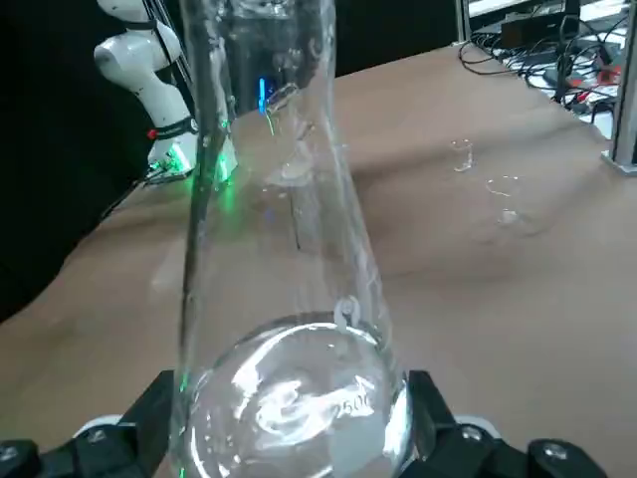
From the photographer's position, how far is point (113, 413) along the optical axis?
49.5 centimetres

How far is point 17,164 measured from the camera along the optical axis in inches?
33.78

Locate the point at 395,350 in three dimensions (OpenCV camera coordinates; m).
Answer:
(0.088, 0.128, 0.449)

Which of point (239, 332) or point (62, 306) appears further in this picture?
point (62, 306)

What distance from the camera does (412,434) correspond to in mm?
127

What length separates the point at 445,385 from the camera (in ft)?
1.304

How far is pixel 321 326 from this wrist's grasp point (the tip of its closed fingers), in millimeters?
44

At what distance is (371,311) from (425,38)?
1477 millimetres

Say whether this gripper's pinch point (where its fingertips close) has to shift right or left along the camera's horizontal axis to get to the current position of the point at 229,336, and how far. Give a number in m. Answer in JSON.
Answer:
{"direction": "left", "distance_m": 0.049}

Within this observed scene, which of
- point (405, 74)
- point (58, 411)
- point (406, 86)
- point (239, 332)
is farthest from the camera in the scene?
point (405, 74)

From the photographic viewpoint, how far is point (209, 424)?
0.140m

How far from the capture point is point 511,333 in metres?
0.426

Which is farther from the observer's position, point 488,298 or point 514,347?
point 488,298

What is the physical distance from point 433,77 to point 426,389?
1.351 m

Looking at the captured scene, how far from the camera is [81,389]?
1.791ft

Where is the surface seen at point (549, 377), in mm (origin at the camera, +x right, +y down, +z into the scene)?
(225, 134, 373)

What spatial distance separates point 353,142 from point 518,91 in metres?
0.441

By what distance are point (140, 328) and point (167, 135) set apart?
27.33 inches

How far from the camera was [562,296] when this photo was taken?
0.444 m

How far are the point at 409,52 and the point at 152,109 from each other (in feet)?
3.555

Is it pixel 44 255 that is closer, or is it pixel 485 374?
pixel 485 374

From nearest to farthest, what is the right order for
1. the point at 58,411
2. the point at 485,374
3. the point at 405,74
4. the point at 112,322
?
1. the point at 485,374
2. the point at 58,411
3. the point at 112,322
4. the point at 405,74

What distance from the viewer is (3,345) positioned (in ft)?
2.291

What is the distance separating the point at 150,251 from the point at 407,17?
1.368 m

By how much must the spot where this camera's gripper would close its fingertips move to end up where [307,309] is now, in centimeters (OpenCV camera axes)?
(-0.1, -0.3, 13.7)

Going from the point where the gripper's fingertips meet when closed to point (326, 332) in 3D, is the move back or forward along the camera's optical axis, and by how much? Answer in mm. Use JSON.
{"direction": "forward", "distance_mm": 26}

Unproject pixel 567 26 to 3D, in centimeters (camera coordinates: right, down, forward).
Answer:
(70.1, -60.6, 108.2)
